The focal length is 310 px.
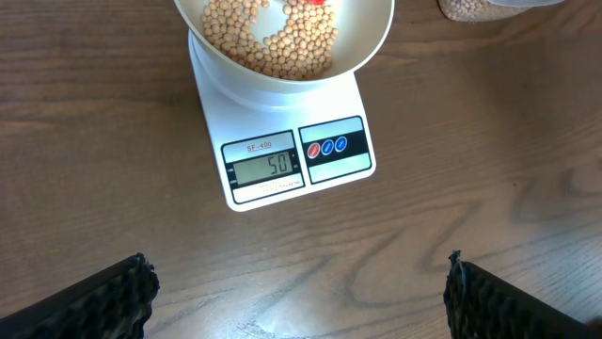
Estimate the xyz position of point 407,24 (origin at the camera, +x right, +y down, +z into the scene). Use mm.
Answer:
(125, -175, 364)

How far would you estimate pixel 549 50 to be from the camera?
421 mm

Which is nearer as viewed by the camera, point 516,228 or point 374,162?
point 374,162

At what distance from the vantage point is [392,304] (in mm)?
311

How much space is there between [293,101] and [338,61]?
5.2cm

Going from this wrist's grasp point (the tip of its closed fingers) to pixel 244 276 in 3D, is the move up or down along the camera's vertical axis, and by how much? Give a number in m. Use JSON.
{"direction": "down", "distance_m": 0.063}

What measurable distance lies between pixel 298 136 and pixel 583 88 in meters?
0.432

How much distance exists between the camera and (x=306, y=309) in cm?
28.9

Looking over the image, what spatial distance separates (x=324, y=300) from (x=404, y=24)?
12.77 inches

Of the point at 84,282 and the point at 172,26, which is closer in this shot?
the point at 84,282

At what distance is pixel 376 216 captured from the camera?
12.58 inches

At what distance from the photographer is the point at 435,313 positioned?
1.058 ft

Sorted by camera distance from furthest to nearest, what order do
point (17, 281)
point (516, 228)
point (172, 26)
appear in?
point (516, 228) → point (172, 26) → point (17, 281)

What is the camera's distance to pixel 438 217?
1.110 ft

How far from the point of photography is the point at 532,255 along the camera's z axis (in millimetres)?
364

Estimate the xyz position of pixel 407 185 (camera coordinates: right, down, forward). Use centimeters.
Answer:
(11.4, 1.6, 33.4)

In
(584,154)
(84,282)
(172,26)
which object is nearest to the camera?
(84,282)

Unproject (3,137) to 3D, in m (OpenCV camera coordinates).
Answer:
(-0.242, -0.026, 0.244)

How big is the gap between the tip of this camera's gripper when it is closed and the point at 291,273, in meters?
0.205

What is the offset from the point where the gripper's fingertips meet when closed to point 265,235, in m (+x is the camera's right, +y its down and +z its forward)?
(-0.034, 0.028, 0.193)

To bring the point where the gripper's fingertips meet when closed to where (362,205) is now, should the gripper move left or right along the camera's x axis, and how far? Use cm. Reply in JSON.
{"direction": "right", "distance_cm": 6.2}

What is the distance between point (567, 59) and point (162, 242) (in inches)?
22.32

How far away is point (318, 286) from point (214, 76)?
0.700 feet

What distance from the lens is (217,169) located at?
0.929 feet

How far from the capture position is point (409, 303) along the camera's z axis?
31.6 cm

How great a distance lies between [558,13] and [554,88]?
12.0 centimetres

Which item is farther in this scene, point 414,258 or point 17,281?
point 414,258
